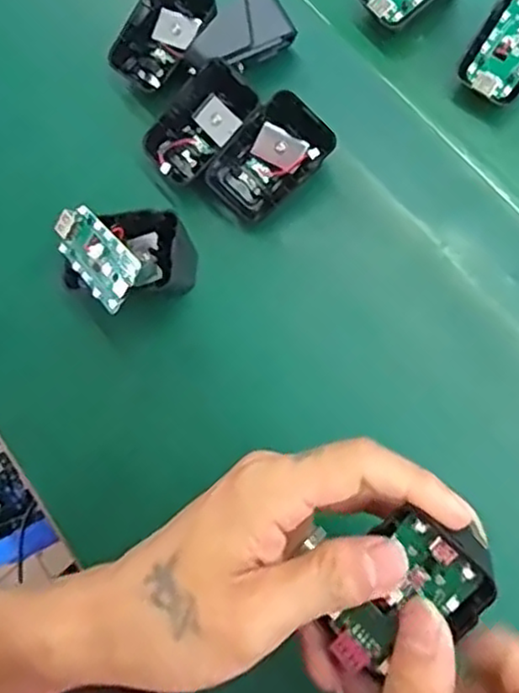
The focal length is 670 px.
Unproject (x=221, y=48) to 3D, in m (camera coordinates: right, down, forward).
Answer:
(-0.022, -0.171, 0.364)

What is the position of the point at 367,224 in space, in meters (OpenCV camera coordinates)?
(0.062, -0.071, 0.373)

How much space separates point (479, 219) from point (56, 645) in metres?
0.277

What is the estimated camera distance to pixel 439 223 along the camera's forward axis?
0.365m

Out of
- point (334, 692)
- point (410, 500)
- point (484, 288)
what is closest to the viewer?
point (410, 500)

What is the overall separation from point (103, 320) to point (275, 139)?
5.47 inches

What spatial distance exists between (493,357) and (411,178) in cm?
11.1

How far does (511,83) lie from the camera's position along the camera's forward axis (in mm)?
366

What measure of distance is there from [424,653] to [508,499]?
0.413 feet

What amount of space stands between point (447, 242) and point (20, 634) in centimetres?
26.4

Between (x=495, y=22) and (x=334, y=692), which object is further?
(x=495, y=22)

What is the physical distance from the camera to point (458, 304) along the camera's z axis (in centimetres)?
36.0

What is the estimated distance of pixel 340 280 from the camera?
14.62 inches

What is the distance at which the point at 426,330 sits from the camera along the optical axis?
0.361 meters

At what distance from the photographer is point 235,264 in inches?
14.97

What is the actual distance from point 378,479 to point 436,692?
6.9cm

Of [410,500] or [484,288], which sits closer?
[410,500]

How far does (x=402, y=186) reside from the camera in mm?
373

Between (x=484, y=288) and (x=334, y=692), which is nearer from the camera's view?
(x=334, y=692)

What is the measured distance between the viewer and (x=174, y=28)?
0.390 metres

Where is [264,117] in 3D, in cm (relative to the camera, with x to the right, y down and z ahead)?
(0.3, -12.7, 35.4)

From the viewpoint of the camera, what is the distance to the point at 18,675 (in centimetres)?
28.0

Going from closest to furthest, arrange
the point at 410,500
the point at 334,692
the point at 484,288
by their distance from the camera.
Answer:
the point at 410,500 → the point at 334,692 → the point at 484,288
